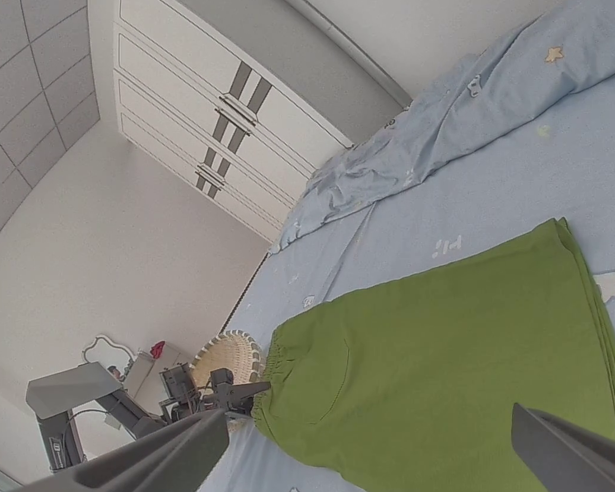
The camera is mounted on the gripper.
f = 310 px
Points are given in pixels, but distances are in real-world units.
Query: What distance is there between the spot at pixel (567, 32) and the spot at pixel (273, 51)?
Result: Roughly 127.7 cm in a straight line.
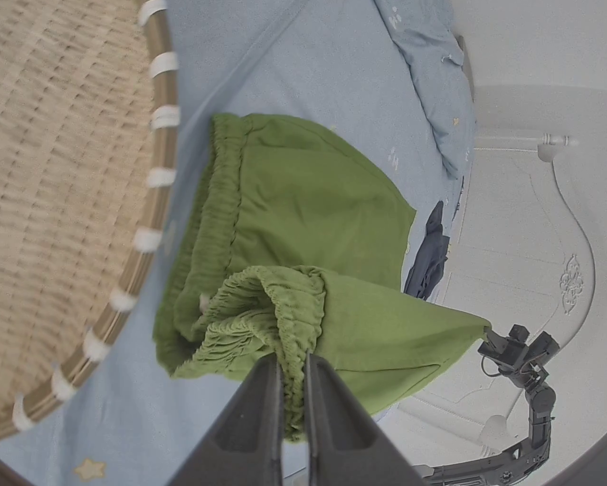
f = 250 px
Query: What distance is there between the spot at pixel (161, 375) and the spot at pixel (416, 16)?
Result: Roughly 69.2 cm in a straight line.
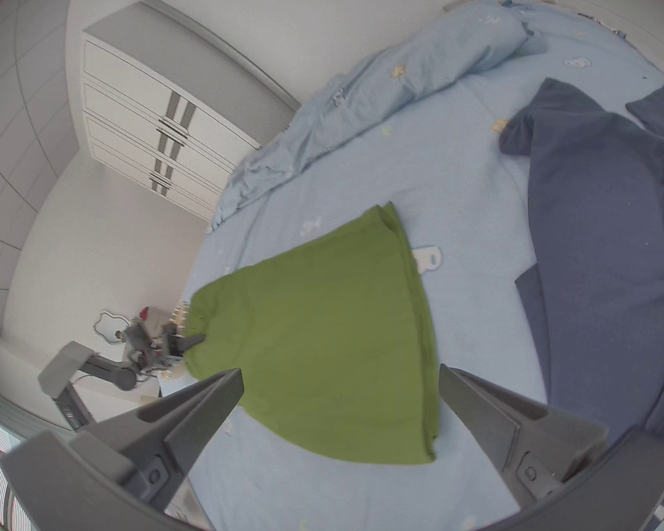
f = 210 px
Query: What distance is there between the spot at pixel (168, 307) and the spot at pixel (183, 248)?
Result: Roughly 104.0 cm in a straight line.
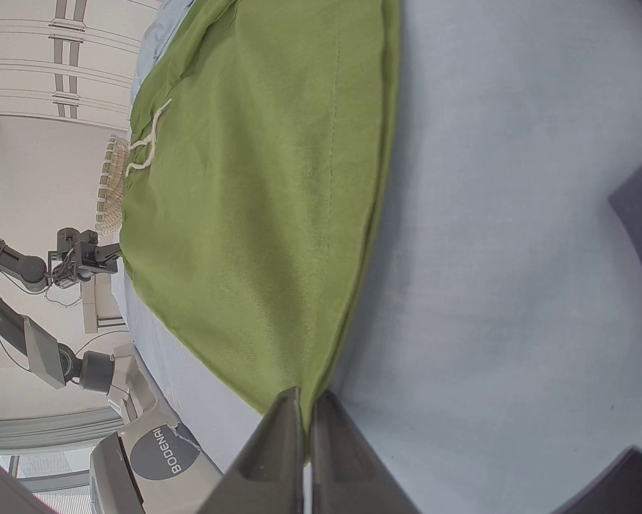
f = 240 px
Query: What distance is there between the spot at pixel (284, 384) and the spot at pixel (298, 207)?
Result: Roughly 7.3 cm in a straight line.
